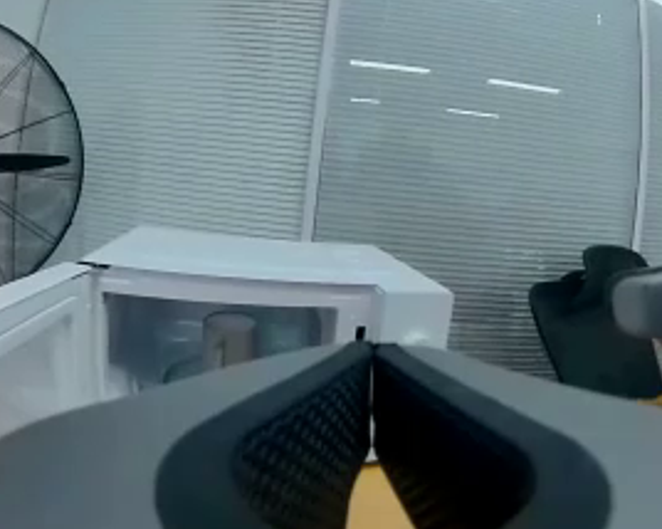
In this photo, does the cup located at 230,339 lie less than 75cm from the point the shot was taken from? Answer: Yes
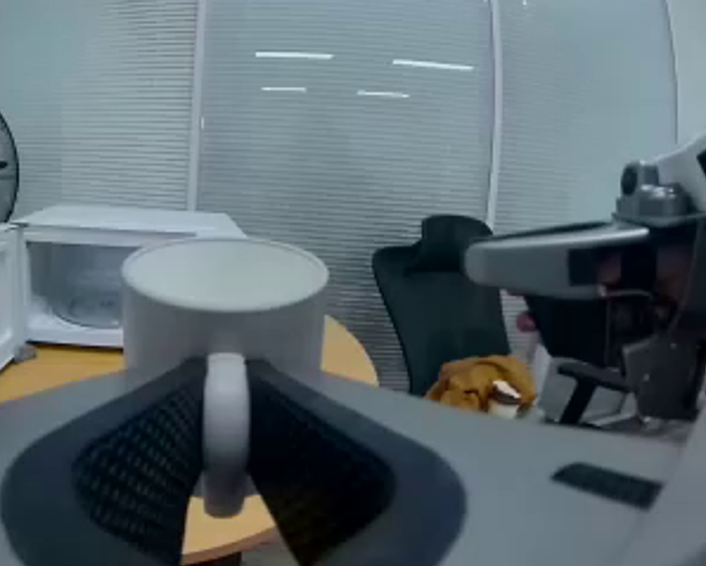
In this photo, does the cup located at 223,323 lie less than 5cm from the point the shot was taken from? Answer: No
